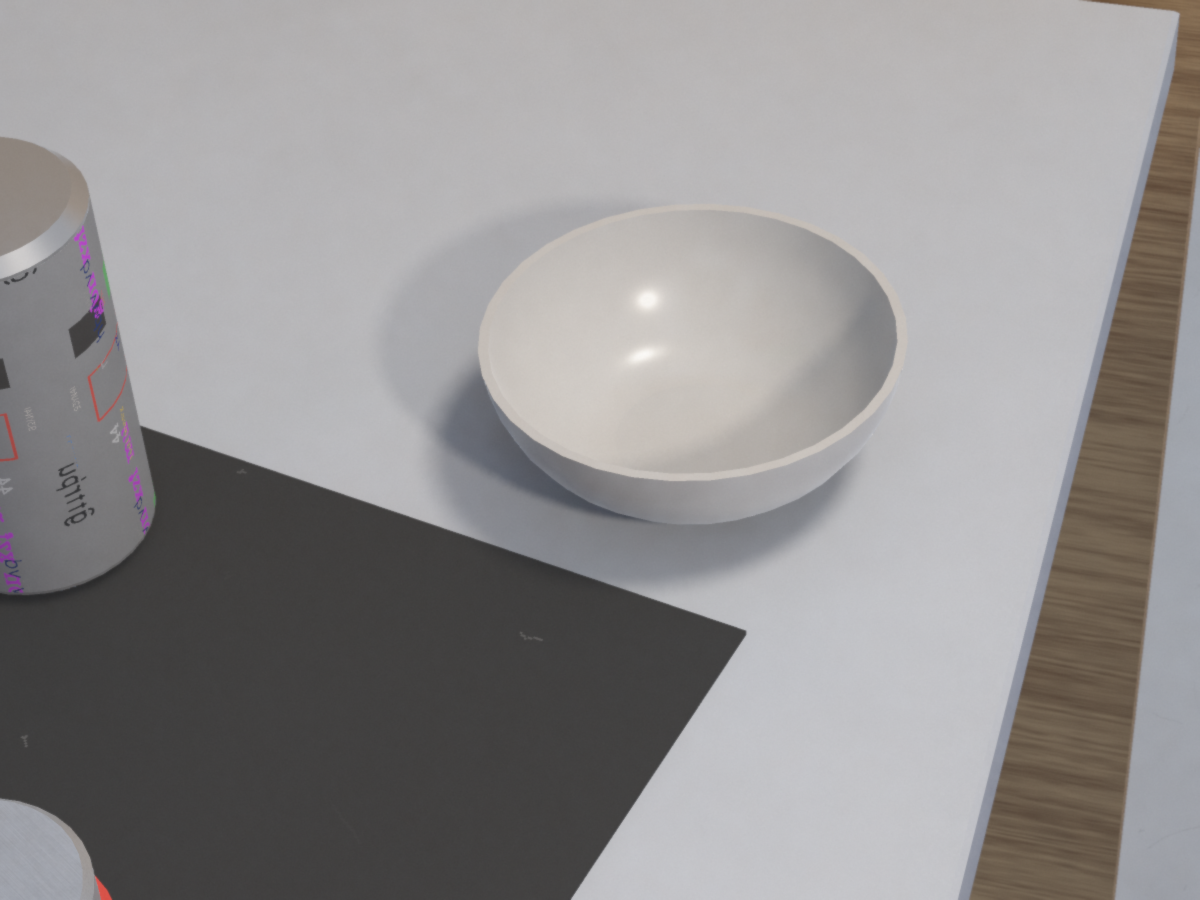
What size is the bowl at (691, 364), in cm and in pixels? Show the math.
Physical size ≈ 12.2 cm
Edges: (480, 364), (903, 364)
Apparent size = 903 - 480 = 423 px
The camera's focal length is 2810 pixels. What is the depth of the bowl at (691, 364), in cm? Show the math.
Depth = focal length * physical size / apparent size = 2810 * 12.2 / 423 = 81.0 cm
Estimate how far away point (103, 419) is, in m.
0.789
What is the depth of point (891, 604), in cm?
79.9
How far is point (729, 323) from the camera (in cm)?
87.5
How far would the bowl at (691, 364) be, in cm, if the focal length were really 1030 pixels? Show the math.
Depth = focal length * physical size / apparent size = 1030 * 12.2 / 423 = 29.7 cm
